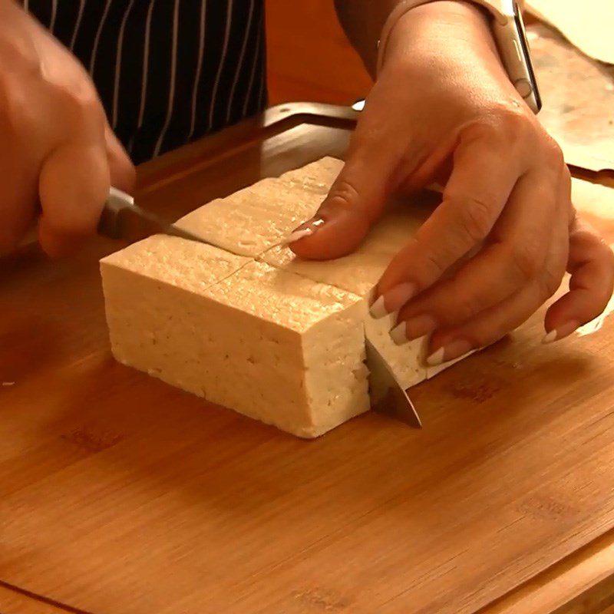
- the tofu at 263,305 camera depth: 624 mm
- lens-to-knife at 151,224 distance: 680 mm
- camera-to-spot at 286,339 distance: 614 mm
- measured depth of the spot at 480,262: 641 mm
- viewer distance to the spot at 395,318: 641 mm
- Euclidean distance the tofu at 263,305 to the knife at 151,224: 77 mm
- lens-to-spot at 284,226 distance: 675 mm
